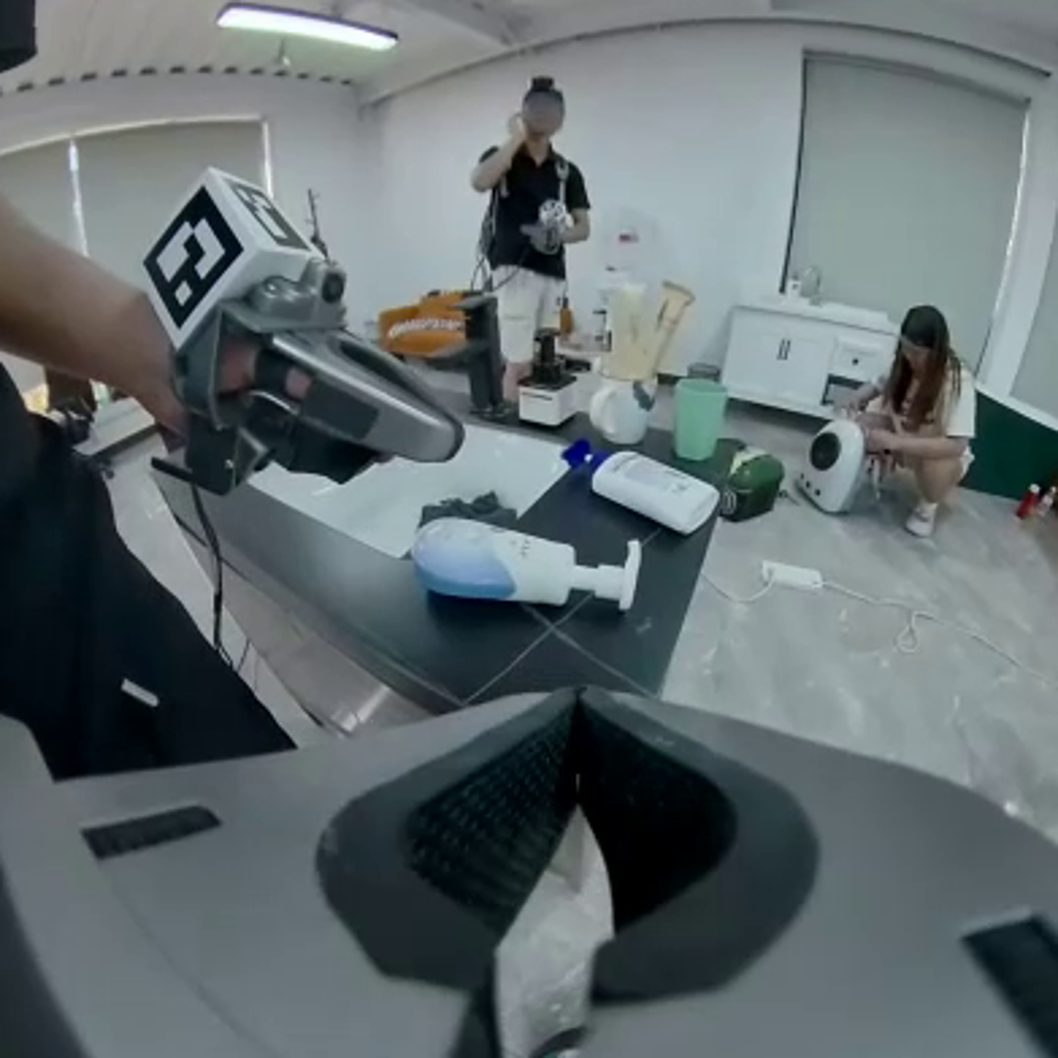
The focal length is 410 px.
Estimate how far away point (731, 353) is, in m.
2.467
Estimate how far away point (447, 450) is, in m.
0.194
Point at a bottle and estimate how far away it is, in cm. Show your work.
Position in the image: (458, 556)
Edge pixels: (411, 551), (637, 580)
Span in the image = √((637 - 411)² + (580 - 551)²) = 228 px
Actual span ≈ 16.9 cm
Depth = focal length × actual span / span in the image = 410 × 16.9 / 228 = 30.4 cm
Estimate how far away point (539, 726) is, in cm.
8.3
